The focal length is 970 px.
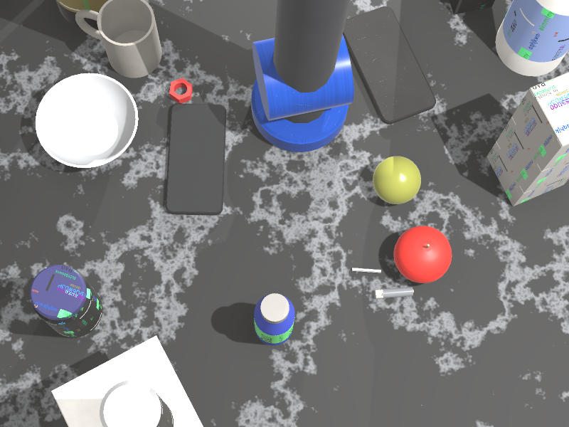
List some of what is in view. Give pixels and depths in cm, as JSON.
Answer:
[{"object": "battery", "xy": [394, 292], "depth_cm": 112.1}]

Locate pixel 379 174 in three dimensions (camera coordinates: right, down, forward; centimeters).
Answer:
(11.0, -4.6, 112.6)

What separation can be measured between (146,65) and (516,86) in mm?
462

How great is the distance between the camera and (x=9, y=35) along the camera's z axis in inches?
47.97

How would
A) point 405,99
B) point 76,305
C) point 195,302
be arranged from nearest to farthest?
point 76,305 → point 195,302 → point 405,99

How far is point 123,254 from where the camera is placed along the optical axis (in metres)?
1.138

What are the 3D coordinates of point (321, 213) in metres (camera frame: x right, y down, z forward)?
(0.045, 0.000, 1.159)

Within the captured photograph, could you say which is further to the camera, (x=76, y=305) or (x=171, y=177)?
(x=171, y=177)

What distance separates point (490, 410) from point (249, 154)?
41.2 cm

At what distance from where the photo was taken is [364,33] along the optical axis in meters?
1.221

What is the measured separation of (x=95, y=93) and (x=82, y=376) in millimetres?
375

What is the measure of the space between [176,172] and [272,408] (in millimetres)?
301

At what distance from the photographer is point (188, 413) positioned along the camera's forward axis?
0.965 metres

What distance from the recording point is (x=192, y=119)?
1.182 metres

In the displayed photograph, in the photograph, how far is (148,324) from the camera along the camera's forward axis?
3.656ft

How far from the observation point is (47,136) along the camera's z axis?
1.154 m

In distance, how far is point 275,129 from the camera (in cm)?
115.1

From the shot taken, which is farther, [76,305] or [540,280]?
[540,280]
